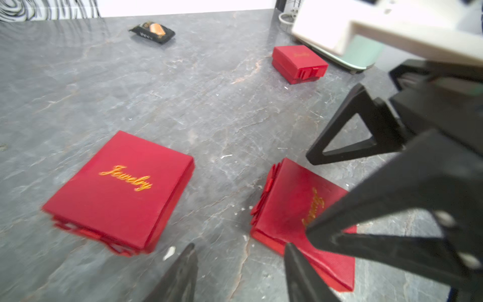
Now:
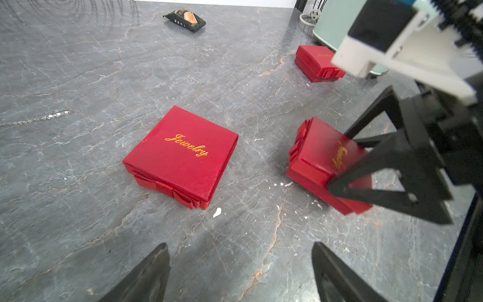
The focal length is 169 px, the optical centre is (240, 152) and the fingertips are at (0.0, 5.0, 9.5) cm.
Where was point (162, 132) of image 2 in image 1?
[97, 166]
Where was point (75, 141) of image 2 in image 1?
[5, 183]
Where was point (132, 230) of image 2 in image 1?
[59, 289]
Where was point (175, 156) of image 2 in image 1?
[108, 194]
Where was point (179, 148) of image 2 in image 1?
[115, 183]
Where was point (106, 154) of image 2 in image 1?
[41, 194]
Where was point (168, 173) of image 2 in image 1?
[96, 217]
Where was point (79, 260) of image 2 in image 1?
out of view
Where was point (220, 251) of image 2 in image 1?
out of view
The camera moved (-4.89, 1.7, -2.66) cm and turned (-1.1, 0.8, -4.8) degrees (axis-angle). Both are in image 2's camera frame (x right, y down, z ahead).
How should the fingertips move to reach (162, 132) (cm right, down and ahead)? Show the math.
In image 1: (97, 166)
Lens distortion: small
Corrected for the turn = (97, 166) rotated by (1.1, -0.8, 4.8) degrees = (92, 151)
Parallax in x = 92 - 162 = -70 px
Pixels from centre = 92 - 240 = -148 px
Depth = (focal length · move right - pixels from centre · move ahead) / parallax = (169 · (-4.89) - (-148) · (-2.66)) / (-70) = (-826.41 - 393.68) / (-70) = -1220.09 / (-70) = 17.4 cm
Right of the camera ≈ -8.0 cm
Down from the camera ≈ -1.9 cm
From the fingertips = (right, down, depth) - fingertips = (-8.0, -1.9, 17.4) - (0.0, 5.0, 9.5) = (-8.0, -6.9, 7.9) cm
Would the fingertips close on that exact spot? no
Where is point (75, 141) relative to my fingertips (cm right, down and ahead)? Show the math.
In image 1: (5, 183)
Lens distortion: small
Corrected for the turn = (5, 183) rotated by (1.1, -0.8, 4.8) degrees = (-3, 160)
Parallax in x = -3 - 75 = -78 px
Pixels from centre = -3 - 240 = -243 px
Depth = (focal length · move right - pixels from centre · move ahead) / parallax = (169 · (-4.89) - (-243) · (-2.66)) / (-78) = (-826.41 - 646.38) / (-78) = -1472.79 / (-78) = 18.9 cm
Right of the camera = (x - centre x) · depth / focal length = (75 - 240) · 18.9 / 169 = -18.5 cm
Down from the camera = (y - centre y) · depth / focal length = (141 - 152) · 18.9 / 169 = -1.2 cm
From the fingertips = (right, down, depth) - fingertips = (-18.5, -1.2, 18.9) - (0.0, 5.0, 9.5) = (-18.5, -6.2, 9.4) cm
Would the fingertips close on that exact spot? no
